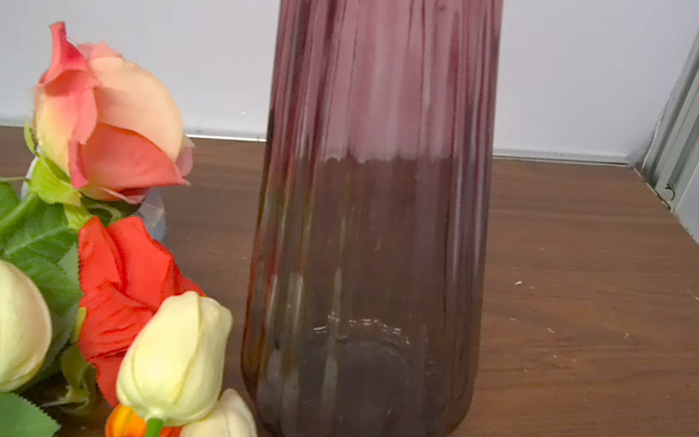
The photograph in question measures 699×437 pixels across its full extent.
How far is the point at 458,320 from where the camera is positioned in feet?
0.632

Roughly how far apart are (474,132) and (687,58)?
40.6 cm

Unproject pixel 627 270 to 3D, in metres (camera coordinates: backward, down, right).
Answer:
(-0.374, 0.036, 0.196)

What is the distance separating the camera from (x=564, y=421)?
0.252m

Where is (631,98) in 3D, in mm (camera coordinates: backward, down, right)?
(-484, -96, 249)

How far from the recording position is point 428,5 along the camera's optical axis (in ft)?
0.461

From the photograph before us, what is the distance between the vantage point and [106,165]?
24.3 centimetres

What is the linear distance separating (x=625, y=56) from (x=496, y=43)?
0.367m

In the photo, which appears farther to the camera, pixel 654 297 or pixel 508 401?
pixel 654 297

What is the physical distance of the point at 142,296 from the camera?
22.9cm

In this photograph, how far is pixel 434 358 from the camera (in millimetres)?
193

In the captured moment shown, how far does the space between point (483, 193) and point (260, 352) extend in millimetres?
103

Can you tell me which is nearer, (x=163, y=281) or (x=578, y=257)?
(x=163, y=281)

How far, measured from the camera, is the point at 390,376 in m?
0.185

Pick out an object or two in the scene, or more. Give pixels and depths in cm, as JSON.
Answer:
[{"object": "plain vase", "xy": [377, 296], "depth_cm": 17.3}]

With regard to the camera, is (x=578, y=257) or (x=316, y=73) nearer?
(x=316, y=73)

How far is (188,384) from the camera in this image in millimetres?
179

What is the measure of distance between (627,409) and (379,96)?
0.212 m
